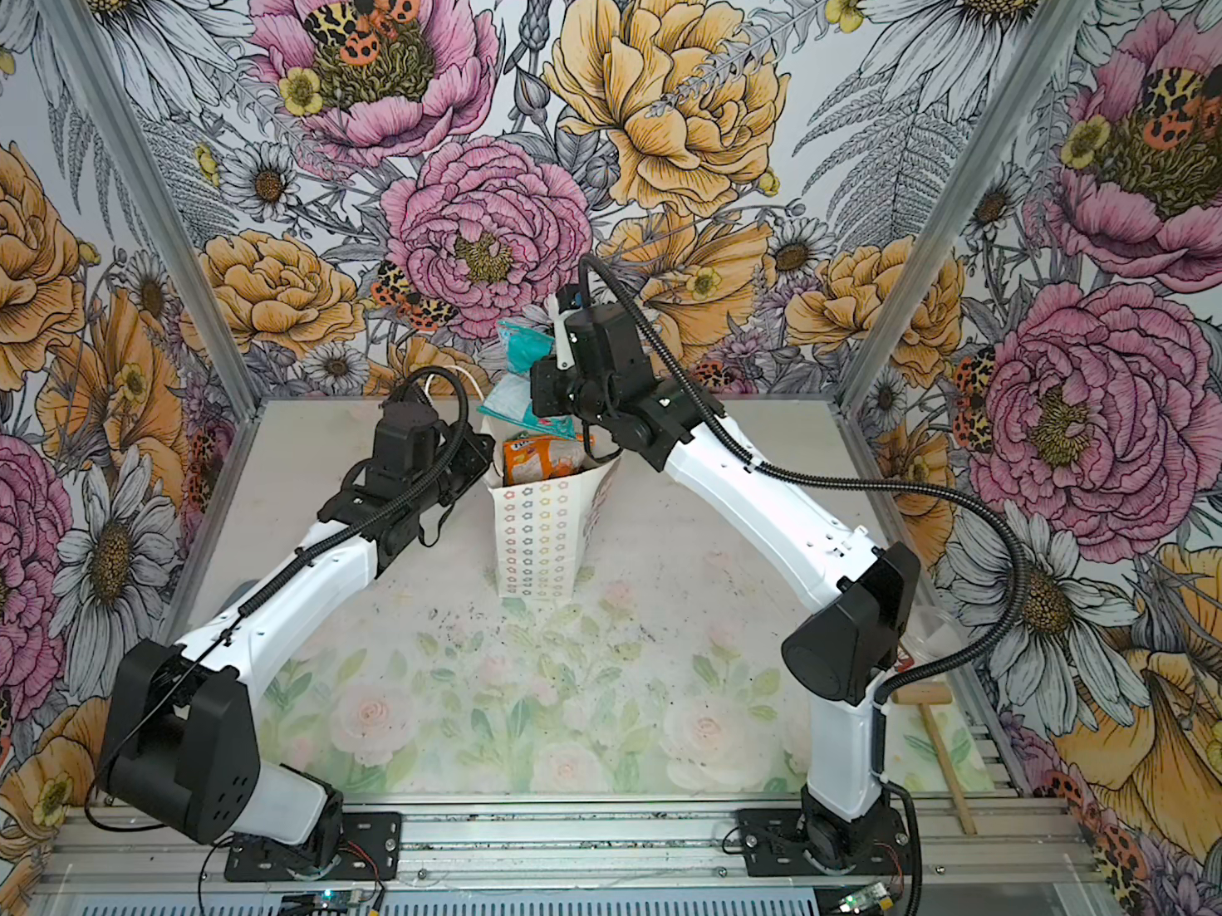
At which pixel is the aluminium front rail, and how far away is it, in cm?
(427, 874), 74.8 cm
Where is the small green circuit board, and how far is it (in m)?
(330, 908), 0.727 m
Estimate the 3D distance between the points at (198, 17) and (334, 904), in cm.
107.7
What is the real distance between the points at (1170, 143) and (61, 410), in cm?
127.3
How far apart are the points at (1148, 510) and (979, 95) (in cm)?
58.0
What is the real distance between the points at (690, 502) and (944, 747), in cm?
48.4
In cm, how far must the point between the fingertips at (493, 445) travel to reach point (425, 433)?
20.7
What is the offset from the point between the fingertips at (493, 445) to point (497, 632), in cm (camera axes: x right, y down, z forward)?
0.0, 27.5, 9.4
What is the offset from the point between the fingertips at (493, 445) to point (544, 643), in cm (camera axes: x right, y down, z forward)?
7.0, 28.8, 8.3
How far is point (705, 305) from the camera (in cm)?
111.2
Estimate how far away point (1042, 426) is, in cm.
81.9
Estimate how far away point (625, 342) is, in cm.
59.7
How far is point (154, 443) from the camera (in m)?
0.971
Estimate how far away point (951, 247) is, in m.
0.982
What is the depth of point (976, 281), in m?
0.935
